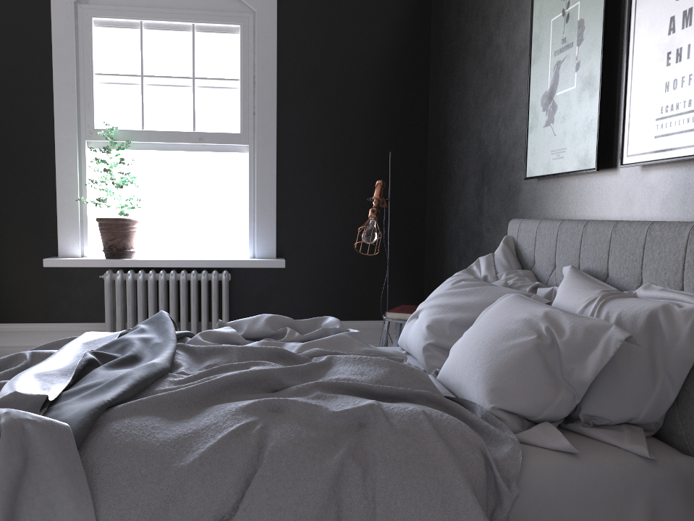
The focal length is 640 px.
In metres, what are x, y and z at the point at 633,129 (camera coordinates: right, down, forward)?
(1.16, -0.53, 2.63)

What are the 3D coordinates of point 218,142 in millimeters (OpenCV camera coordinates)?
(-1115, -1020, 5576)

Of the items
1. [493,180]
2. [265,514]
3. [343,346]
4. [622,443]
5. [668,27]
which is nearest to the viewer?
[265,514]

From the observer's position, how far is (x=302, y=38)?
18.8 feet

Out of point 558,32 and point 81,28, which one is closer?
point 558,32

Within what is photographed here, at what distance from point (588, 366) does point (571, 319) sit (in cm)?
17

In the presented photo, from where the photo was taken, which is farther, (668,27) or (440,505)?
(668,27)

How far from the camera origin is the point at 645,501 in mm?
1944

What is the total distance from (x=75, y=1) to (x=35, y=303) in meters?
2.56

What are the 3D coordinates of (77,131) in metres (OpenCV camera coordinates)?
(-2.26, -1.08, 5.41)

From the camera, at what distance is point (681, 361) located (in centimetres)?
204

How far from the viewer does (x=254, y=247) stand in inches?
224

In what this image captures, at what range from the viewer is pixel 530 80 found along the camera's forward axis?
11.9ft

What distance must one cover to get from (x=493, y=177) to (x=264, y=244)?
2218 millimetres

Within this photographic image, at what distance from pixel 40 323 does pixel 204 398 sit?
13.3 ft

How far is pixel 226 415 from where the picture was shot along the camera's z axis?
1.97 m

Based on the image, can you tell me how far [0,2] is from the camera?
211 inches

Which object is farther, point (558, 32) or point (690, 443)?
point (558, 32)

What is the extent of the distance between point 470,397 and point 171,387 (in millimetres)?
1056

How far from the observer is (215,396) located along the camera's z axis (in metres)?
2.19

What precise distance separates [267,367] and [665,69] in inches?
73.9

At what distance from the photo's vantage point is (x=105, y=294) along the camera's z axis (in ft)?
17.3

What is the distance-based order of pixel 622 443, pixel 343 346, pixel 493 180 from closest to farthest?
1. pixel 622 443
2. pixel 343 346
3. pixel 493 180
